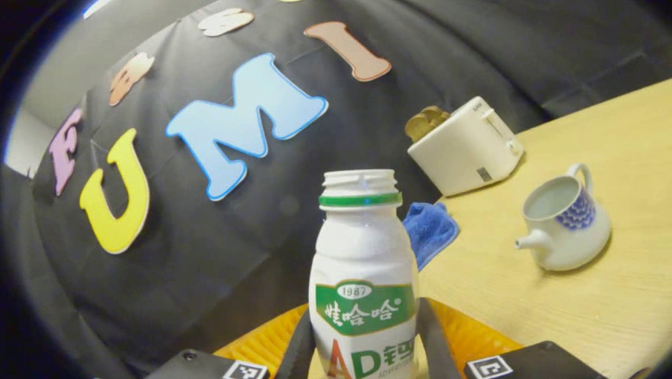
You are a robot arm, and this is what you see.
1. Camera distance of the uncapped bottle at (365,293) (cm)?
That's 9.3 cm.
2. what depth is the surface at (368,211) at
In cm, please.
The camera is 10.7 cm from the surface at (368,211).
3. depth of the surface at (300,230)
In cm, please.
Estimated at 54.8 cm.
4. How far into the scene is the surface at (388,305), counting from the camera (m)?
About 0.094 m.
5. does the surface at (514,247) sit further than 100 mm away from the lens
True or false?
True
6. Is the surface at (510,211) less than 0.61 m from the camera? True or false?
True
